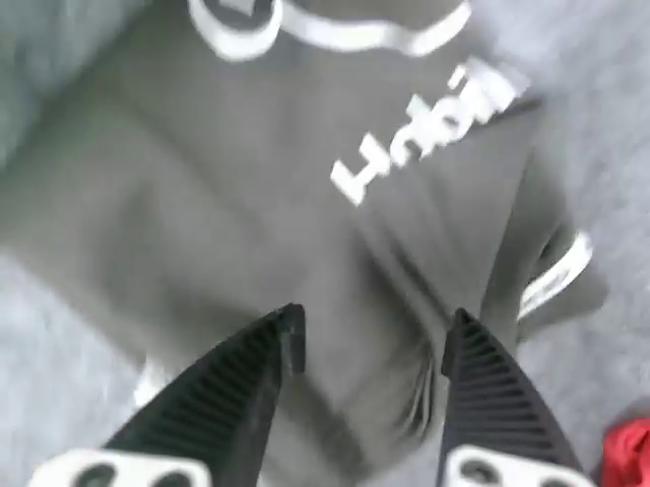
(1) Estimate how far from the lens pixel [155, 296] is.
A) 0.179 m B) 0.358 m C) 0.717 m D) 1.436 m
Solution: A) 0.179 m
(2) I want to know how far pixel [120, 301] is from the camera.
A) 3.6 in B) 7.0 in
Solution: B) 7.0 in
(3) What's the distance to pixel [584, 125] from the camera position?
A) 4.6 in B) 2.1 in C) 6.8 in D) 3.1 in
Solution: C) 6.8 in
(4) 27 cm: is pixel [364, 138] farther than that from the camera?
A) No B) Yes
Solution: A) No
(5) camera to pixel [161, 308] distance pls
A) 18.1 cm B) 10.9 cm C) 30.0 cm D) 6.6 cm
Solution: A) 18.1 cm
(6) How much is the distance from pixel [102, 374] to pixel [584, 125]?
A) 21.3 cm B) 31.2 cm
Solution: A) 21.3 cm
